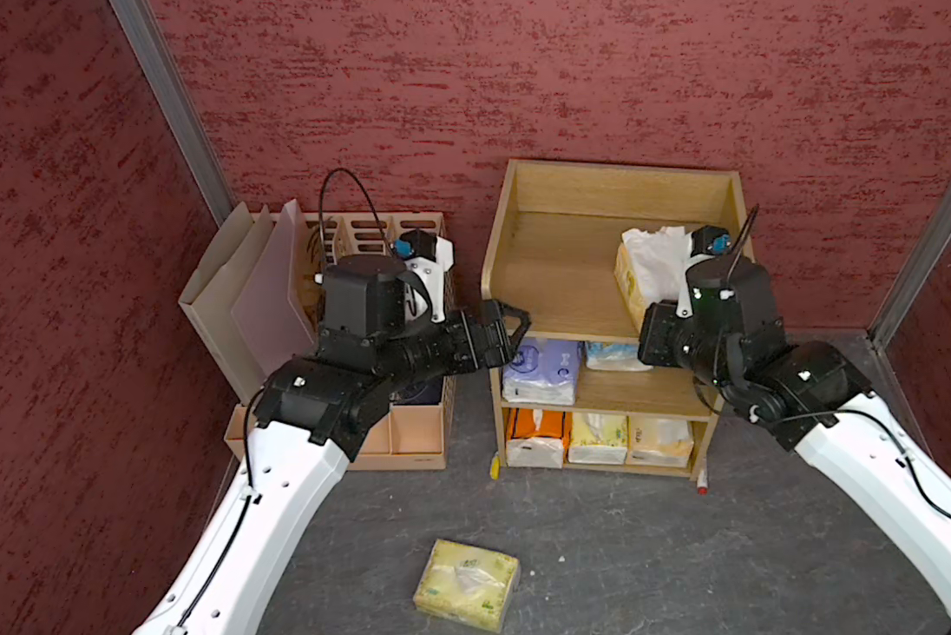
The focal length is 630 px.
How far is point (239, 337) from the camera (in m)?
0.869
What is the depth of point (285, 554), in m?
0.462
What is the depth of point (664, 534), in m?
0.966
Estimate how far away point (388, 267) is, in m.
0.534
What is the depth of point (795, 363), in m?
0.512
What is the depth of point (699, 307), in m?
0.543
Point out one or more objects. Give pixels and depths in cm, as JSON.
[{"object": "orange white tissue pack", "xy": [541, 439], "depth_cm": 96.9}, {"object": "yellow green tissue box", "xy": [454, 577], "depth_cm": 85.6}, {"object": "beige paper folder", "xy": [235, 259], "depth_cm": 89.3}, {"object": "yellow tissue pack bottom shelf", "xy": [597, 439], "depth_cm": 98.0}]
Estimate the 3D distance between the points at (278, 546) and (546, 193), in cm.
64.0
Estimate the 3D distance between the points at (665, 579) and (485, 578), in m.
0.264
